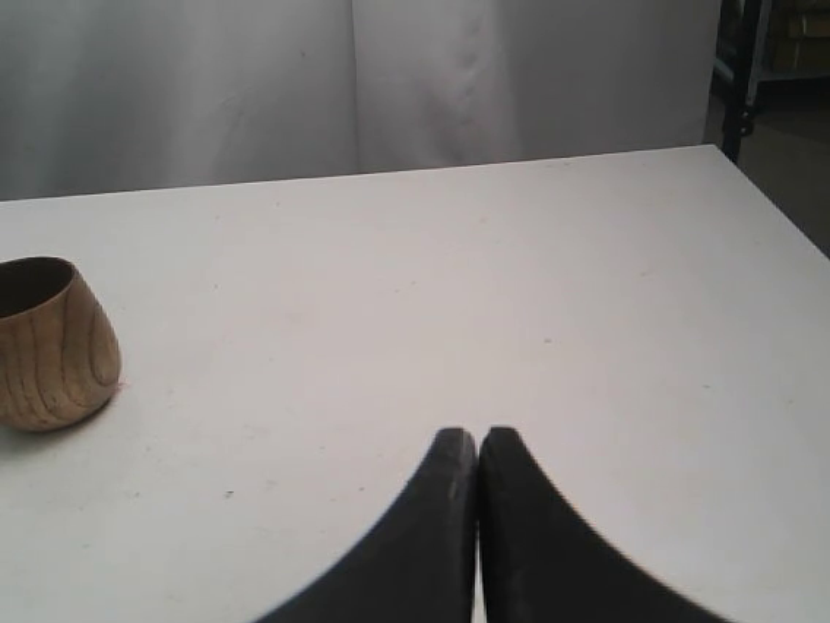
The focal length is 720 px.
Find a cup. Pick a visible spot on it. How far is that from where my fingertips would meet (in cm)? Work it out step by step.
Where the fingertips would meet: pixel (475, 524), depth ≈ 12.0 cm
Cup: pixel (51, 367), depth ≈ 37.1 cm
Forward = object depth − fingertip depth = 37.1 − 12.0 = 25.1 cm
Right of the fingertips ≈ -21.3 cm
Down from the fingertips ≈ -1.0 cm
Total distance = √(forward² + right² + down²) = √(25.1² + (-21.3)² + (-1.0)²) = 32.9 cm
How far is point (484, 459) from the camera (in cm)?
10.6
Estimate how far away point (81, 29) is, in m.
0.794
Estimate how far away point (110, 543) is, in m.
0.332
